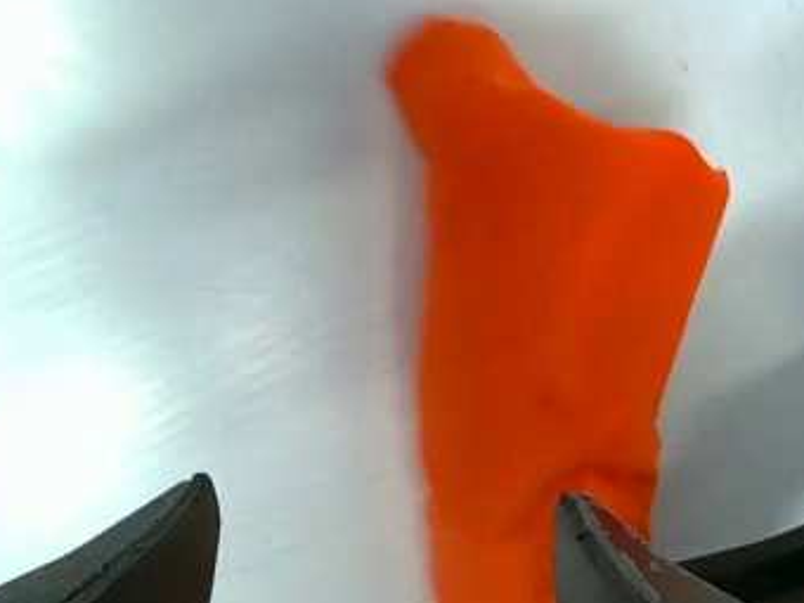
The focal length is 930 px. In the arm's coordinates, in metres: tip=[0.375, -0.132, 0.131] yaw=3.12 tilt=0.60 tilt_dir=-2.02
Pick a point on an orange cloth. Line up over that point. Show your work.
Orange cloth: at (573, 225)
Where the gripper would land: (284, 322)
Offset right in the picture ≈ 0.063 m
Offset up in the picture ≈ 0.032 m
Picture right, in the arm's axes = (cos(yaw), sin(yaw)) = (cos(3.12), sin(3.12)) = (-1.000, 0.022)
Picture up, in the arm's axes = (-sin(yaw), cos(yaw)) = (-0.022, -1.000)
Move = offset right · picture right + offset up · picture up = 0.063 · (-1.000, 0.022) + 0.032 · (-0.022, -1.000) = (-0.064, -0.031) m
Target = tip + move = (0.375, -0.132) + (-0.064, -0.031) = (0.311, -0.163) m
Length of the move = √((-0.064)² + (-0.031)²) = 0.071 m
Lined up to begin with (within 0.02 m)? 0.071 ≥ 0.02, so no
